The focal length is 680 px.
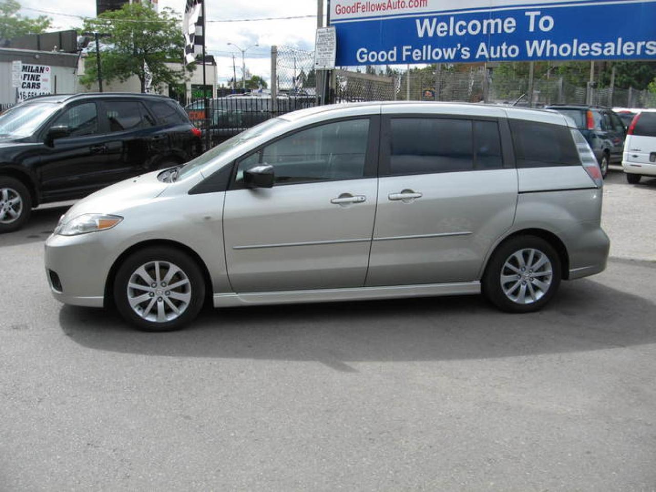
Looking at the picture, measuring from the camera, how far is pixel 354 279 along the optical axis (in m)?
5.62

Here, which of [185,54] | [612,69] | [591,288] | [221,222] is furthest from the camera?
[612,69]

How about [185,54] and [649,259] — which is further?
[185,54]

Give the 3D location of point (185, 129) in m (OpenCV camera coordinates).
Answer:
(-2.33, -1.90, 11.11)

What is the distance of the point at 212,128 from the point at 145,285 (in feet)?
37.7

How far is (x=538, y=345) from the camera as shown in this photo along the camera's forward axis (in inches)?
209

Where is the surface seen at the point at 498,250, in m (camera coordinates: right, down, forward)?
(1.49, 0.04, 5.90)

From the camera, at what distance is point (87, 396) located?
419 centimetres

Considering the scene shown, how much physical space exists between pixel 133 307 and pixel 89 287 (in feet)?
1.21

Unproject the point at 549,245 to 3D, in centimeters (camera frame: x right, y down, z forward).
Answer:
(195, -1, 598)

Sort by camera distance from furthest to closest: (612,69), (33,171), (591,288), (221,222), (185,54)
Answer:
1. (612,69)
2. (185,54)
3. (33,171)
4. (591,288)
5. (221,222)

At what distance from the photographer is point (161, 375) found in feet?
14.9

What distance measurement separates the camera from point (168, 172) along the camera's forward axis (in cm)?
623

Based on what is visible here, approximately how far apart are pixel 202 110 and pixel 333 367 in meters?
13.5

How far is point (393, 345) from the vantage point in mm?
5238

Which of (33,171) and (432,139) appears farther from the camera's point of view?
(33,171)

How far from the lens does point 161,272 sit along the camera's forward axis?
530cm

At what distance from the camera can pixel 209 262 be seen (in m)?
5.35

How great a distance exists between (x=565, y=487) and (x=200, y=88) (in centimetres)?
3552

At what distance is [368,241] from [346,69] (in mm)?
8300

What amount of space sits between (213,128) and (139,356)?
12097 mm

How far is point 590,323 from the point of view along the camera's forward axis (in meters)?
5.89

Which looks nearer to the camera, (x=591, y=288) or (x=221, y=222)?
(x=221, y=222)
